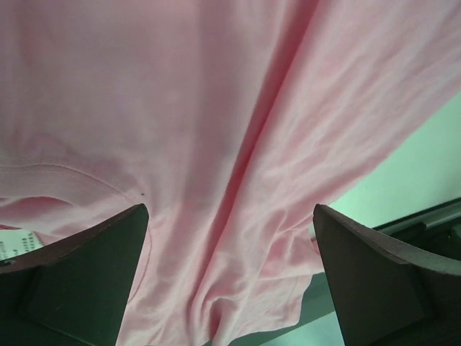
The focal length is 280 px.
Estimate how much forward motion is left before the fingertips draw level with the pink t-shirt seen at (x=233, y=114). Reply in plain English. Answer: Along the tool axis, the pink t-shirt seen at (x=233, y=114) sits beyond the tool tip by 5.3 centimetres.
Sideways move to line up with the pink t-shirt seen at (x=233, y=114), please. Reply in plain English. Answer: Measured sideways from the fingers, the position of the pink t-shirt seen at (x=233, y=114) is 0.2 centimetres to the right.
